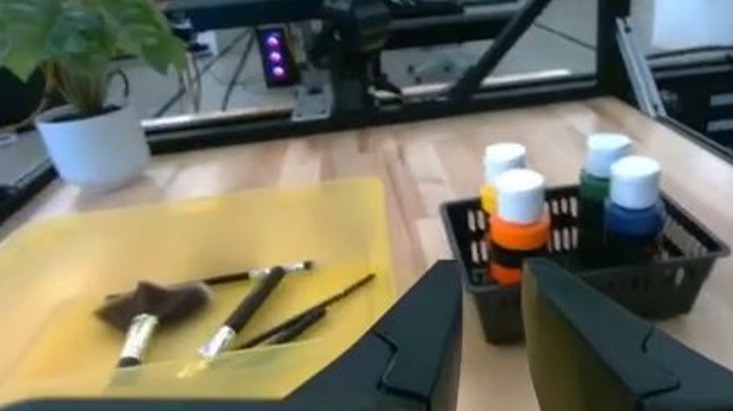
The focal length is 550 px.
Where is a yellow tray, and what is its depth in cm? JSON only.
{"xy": [5, 342], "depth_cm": 34.5}
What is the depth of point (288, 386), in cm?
25.6
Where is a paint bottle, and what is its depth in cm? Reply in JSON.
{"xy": [519, 226], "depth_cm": 30.6}
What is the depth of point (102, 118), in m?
0.570
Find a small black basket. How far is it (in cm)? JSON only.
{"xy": [652, 287], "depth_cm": 31.9}
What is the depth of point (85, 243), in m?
0.395
